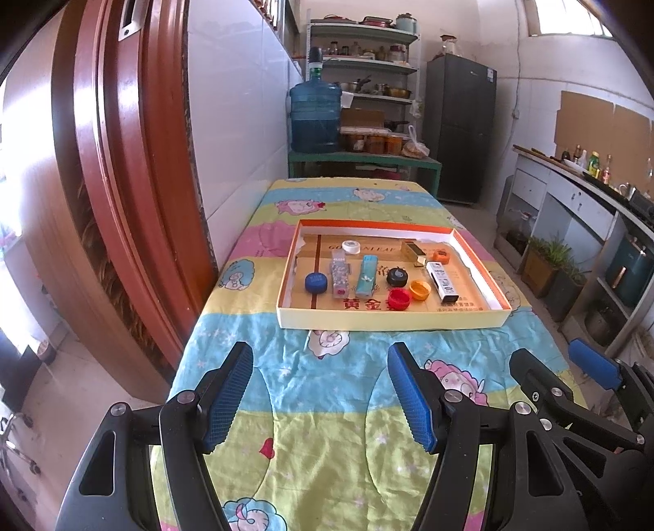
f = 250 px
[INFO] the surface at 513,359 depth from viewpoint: 11.4 centimeters
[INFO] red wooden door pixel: 115,184
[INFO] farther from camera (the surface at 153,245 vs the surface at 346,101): the surface at 346,101
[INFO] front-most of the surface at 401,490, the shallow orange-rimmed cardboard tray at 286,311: the surface at 401,490
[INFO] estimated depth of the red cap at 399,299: 31.1 centimeters
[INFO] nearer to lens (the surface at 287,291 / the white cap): the surface at 287,291
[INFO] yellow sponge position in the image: no yellow sponge in this image
